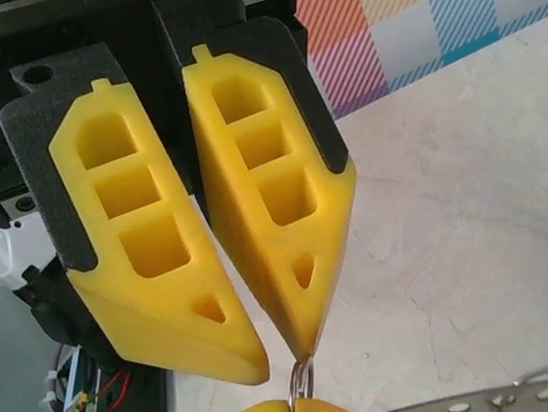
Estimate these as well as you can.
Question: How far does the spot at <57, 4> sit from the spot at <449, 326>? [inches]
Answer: roughly 14.3 in

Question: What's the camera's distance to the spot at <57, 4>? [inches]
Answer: Close to 4.9 in.

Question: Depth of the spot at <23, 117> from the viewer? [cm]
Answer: Close to 10.3 cm.

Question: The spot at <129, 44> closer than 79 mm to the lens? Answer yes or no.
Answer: no

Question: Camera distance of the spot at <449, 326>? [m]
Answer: 0.401 m or so.

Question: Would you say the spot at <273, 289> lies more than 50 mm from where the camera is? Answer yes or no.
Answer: yes

